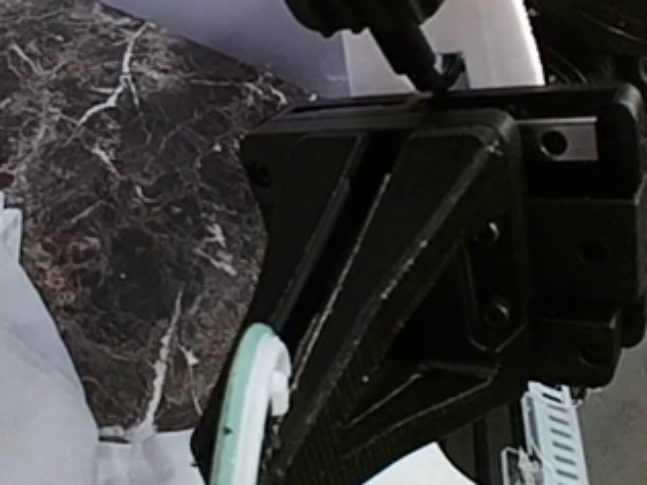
Question: Order the brooch seen at (248, 455) and the surface at (304, 398) by distance to the camera: which is closest?
Answer: the brooch seen at (248, 455)

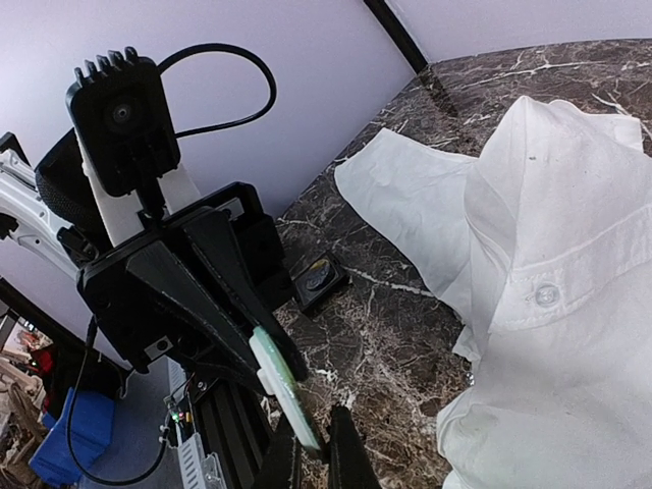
Question: Order the small black square tray seen at (319, 278) and the surface at (58, 294) by distance to the camera: which is closest?
Answer: the small black square tray seen at (319, 278)

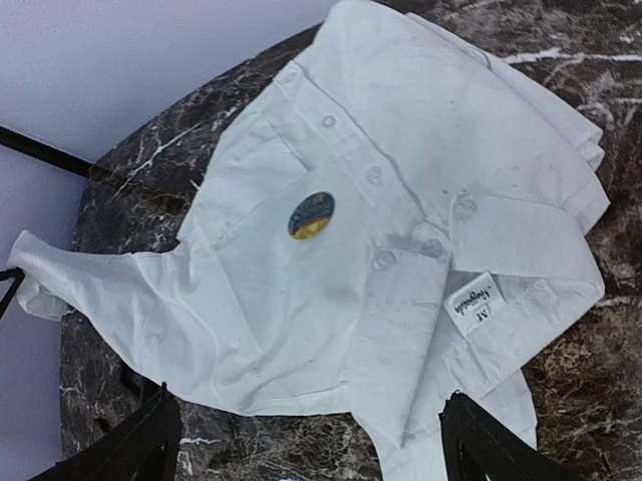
Question: Order the surface at (198, 58) and the surface at (478, 19) by distance to the camera: which is closest?
Answer: the surface at (478, 19)

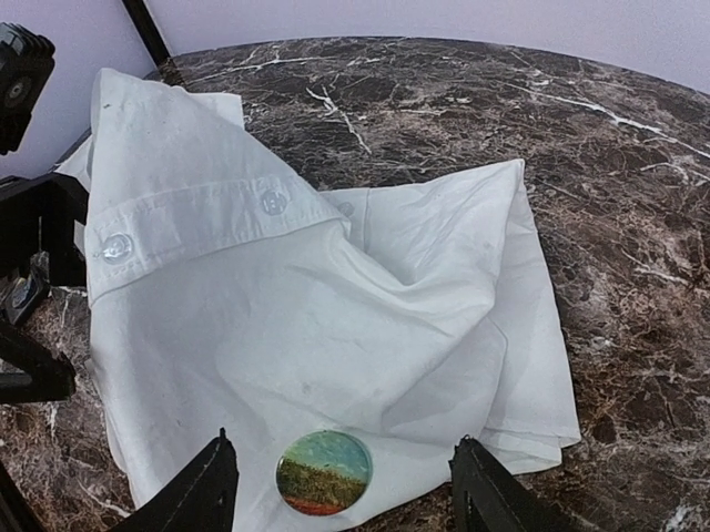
Question: Order the surface at (515, 85) and the surface at (517, 146) by distance to the camera: which is closest?
Answer: the surface at (517, 146)

